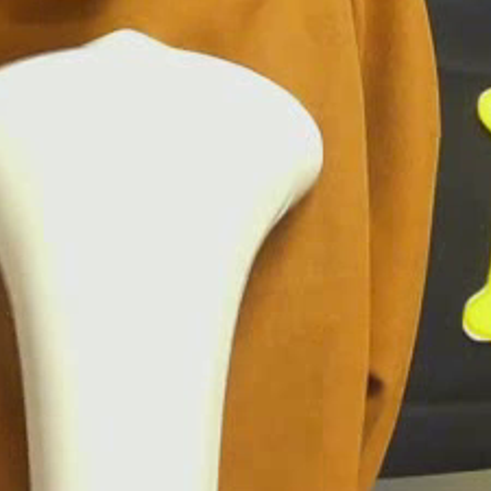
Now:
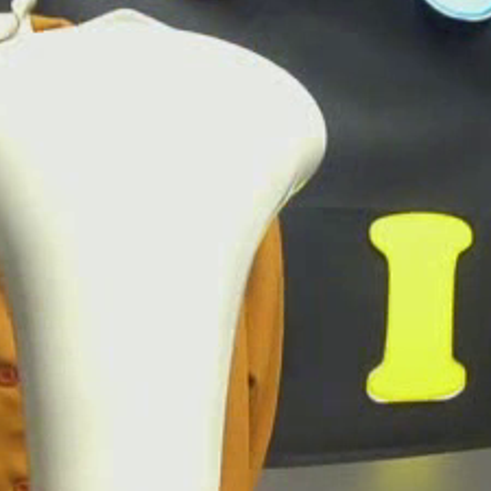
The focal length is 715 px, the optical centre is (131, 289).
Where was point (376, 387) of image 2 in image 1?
[475, 319]
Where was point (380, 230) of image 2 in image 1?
out of view
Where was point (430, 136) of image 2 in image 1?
out of view
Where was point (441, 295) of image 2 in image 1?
out of view
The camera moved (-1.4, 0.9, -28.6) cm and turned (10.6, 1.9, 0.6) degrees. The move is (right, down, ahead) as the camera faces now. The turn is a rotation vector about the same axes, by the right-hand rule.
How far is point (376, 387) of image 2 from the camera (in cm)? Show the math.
Match in image 1: (475, 319)
Lens distortion: too large to triangulate
Depth by eye ≈ 95.4 cm
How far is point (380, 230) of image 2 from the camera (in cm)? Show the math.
Match in image 1: out of view, so can't triangulate
Depth by eye ≈ 93.6 cm
